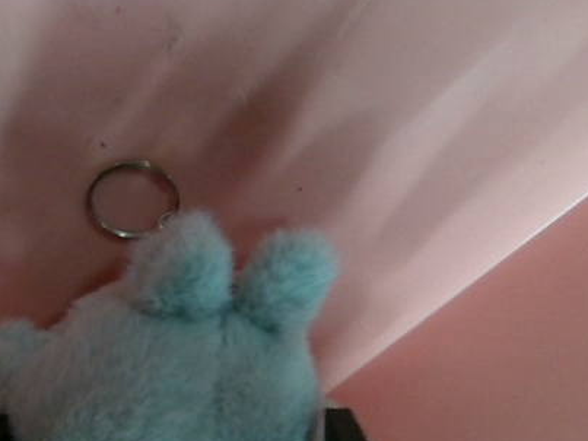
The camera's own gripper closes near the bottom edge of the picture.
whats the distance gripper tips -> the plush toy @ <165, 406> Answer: 47 mm.
